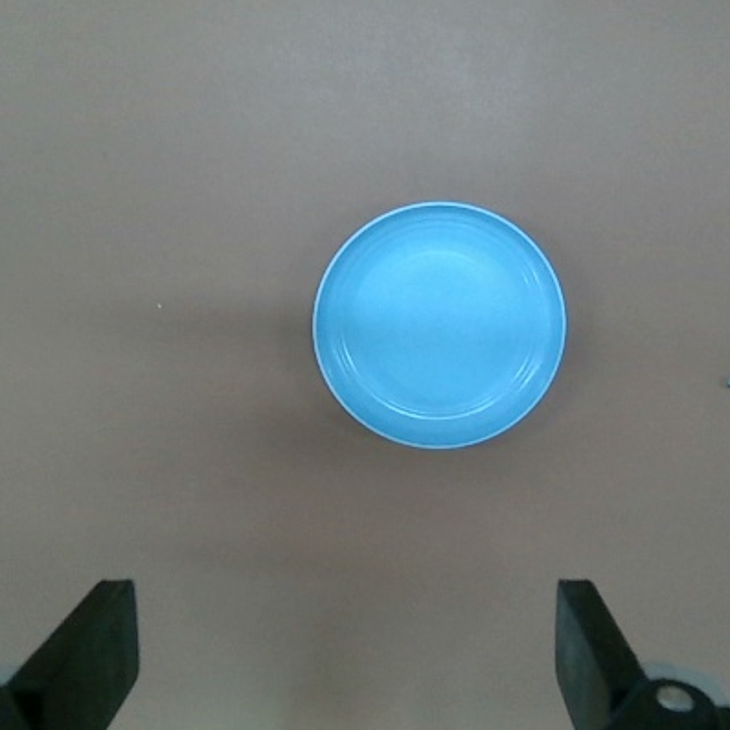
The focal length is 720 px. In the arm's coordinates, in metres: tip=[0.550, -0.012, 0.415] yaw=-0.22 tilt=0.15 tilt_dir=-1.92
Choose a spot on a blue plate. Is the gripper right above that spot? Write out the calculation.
Blue plate: at (436, 324)
Going straight down, the gripper lands at: (390, 283)
Gap right in the picture ≈ 0.037 m
Gap up in the picture ≈ -0.034 m
Picture right, in the arm's axes = (cos(yaw), sin(yaw)) = (cos(-0.22), sin(-0.22)) = (0.976, -0.218)
Picture up, in the arm's axes = (-sin(yaw), cos(yaw)) = (0.218, 0.976)
Move = gap right * picture right + gap up * picture up = 0.037 * (0.976, -0.218) + (-0.034) * (0.218, 0.976) = (0.029, -0.041) m
Goal = tip + move = (0.550, -0.012) + (0.029, -0.041) = (0.579, -0.053) m
Distance to move = sqrt(0.029^2 + (-0.041)^2) = 0.050 m
Lined up (within 0.02 m)? 0.050 >= 0.02, so no
